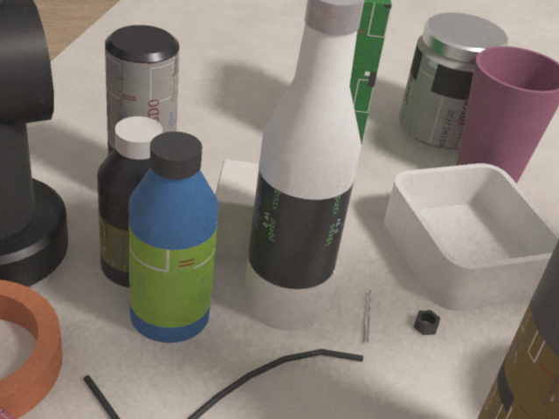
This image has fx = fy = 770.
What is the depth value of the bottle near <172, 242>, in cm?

45.5 centimetres.

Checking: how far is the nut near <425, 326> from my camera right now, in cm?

53.7 centimetres.

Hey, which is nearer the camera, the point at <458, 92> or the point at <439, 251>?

The point at <439, 251>.

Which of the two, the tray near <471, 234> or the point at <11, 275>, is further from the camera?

The tray near <471, 234>.

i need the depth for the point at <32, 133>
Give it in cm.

67.6 centimetres.

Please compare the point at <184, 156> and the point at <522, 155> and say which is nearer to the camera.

The point at <184, 156>.

